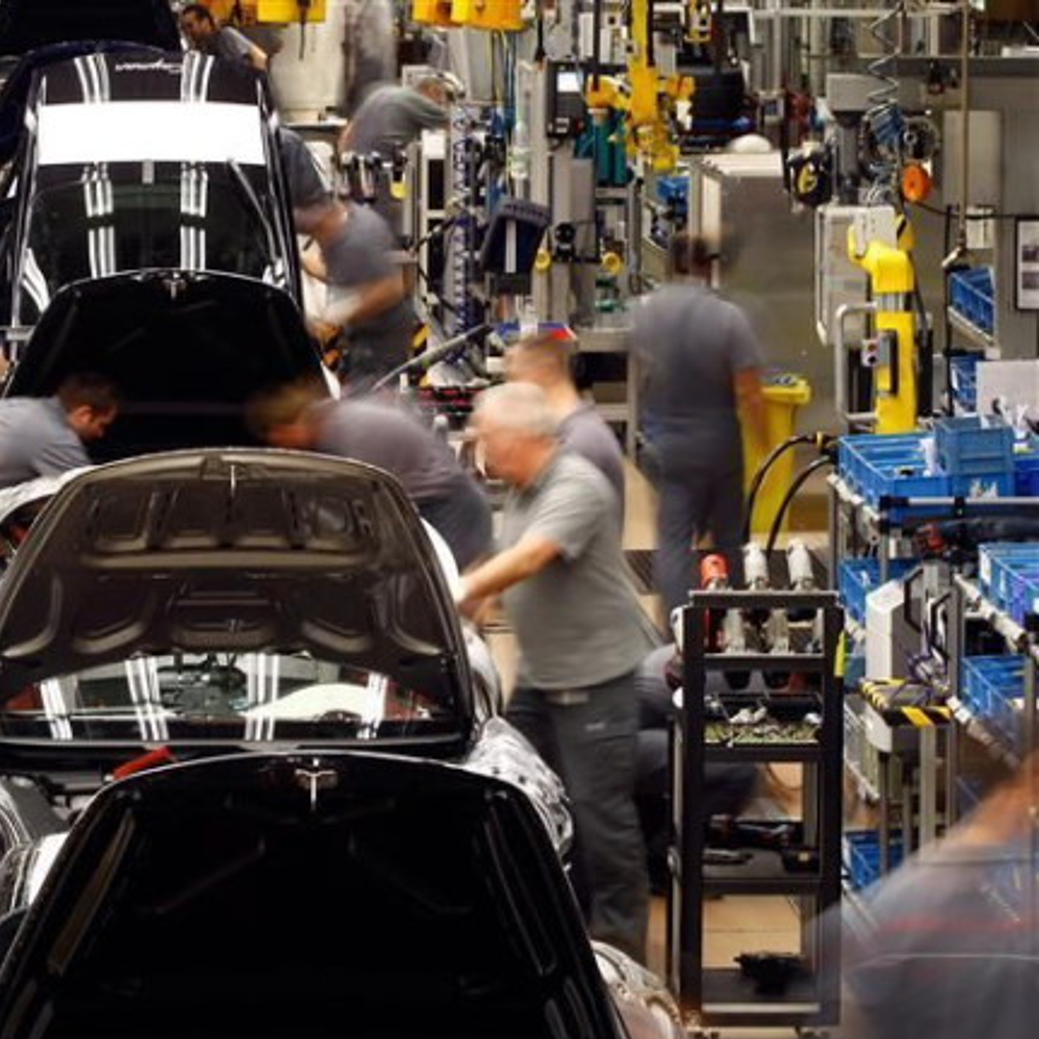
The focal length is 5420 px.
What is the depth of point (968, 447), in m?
14.019
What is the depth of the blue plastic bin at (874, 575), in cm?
1517.5
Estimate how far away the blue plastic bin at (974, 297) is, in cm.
1811.7
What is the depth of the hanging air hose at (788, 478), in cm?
1688.2
